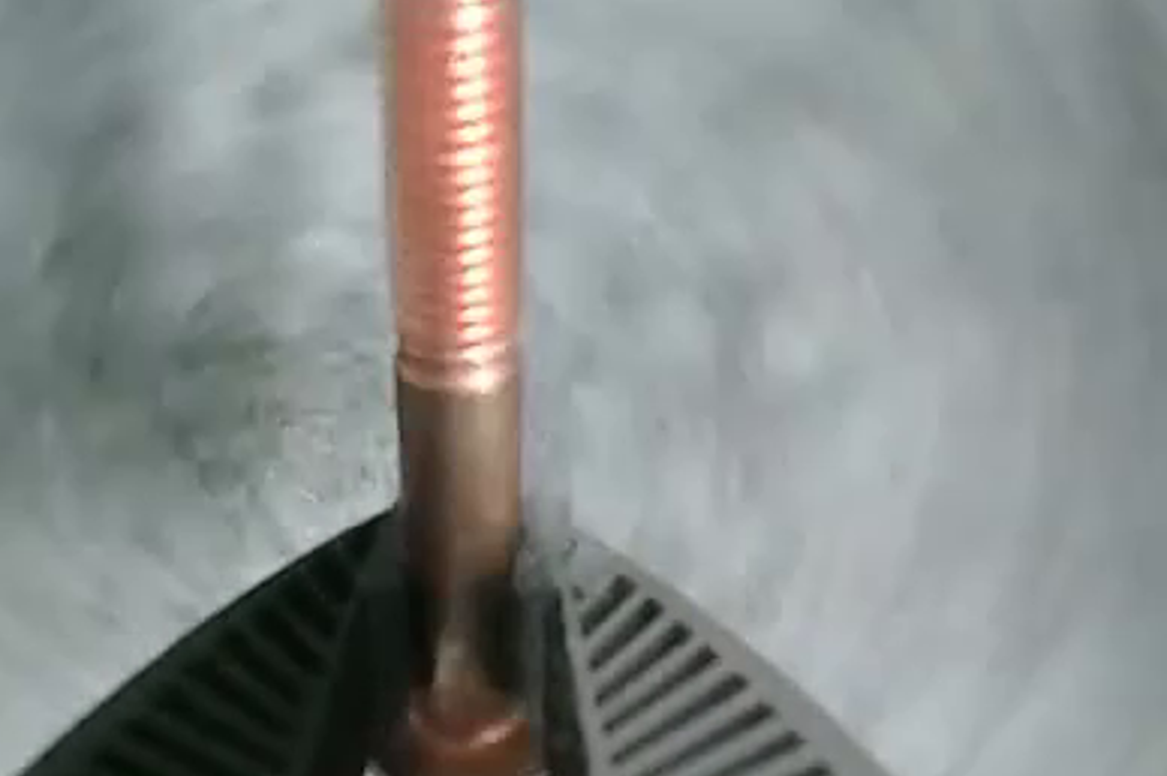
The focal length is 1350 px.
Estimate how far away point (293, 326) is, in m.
0.163
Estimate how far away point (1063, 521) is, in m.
0.170
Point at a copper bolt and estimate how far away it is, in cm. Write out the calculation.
Pixel: (461, 756)
Edges: (400, 388), (520, 387)
Span in pixels = √((520 − 400)² + (388 − 387)²) = 120 px
True span ≈ 1.0 cm
Distance = focal length × true span ÷ span in pixels = 1350 × 1.0 ÷ 120 = 11.2 cm
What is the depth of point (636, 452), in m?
0.168
